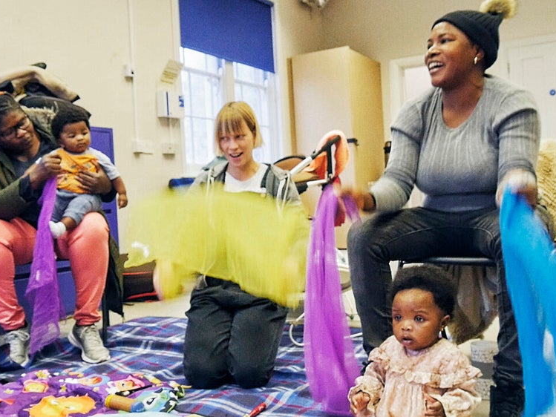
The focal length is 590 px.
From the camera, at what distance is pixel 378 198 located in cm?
162

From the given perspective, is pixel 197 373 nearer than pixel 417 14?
Yes

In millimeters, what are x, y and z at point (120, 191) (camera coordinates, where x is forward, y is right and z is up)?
(2345, -625, 66)

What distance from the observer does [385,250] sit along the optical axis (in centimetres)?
158

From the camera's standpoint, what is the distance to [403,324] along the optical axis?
1311 mm

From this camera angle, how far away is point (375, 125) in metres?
6.67

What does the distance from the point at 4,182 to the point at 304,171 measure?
1183 mm

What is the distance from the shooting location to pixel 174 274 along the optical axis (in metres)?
1.74

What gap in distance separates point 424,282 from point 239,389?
2.48ft

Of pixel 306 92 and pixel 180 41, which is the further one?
pixel 306 92

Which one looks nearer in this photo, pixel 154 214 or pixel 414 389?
pixel 414 389

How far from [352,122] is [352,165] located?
1.45 feet

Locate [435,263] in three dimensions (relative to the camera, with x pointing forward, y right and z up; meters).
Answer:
(1.61, 0.42, -0.15)

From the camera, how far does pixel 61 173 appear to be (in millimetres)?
2235

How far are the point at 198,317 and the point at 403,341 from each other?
0.86m

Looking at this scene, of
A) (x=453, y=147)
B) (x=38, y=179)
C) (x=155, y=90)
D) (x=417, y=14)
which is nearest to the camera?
(x=453, y=147)

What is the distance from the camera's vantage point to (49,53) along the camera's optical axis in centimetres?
366

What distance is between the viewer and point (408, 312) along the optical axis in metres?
1.31

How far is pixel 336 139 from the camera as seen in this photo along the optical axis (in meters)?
1.99

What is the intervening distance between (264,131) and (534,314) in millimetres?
5224

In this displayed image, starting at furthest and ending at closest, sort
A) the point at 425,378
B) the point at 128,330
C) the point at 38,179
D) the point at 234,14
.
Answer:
the point at 234,14
the point at 128,330
the point at 38,179
the point at 425,378

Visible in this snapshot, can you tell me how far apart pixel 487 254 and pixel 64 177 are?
1.57m

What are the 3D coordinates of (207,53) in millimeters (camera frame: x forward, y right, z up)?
(5121, -610, 1337)
